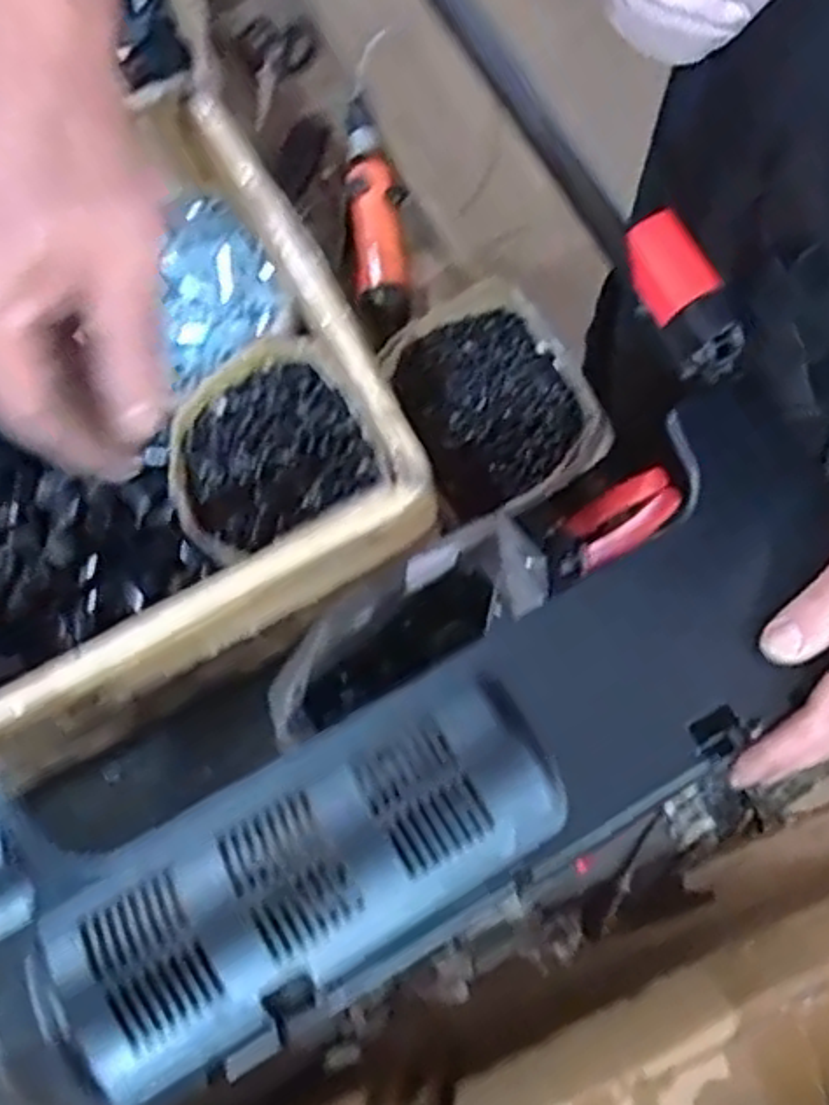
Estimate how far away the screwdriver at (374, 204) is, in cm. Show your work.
Edges: (360, 90), (380, 349)
Physical size across the line of sight ≈ 22.5 cm
Size in the image = sqrt((380 - 360)^2 + (349 - 90)^2) = 260 px
Focal length ≈ 980 px
Distance from the camera = focal length * physical size / size in the image = 980 * 22.5 / 260 = 84.8 cm
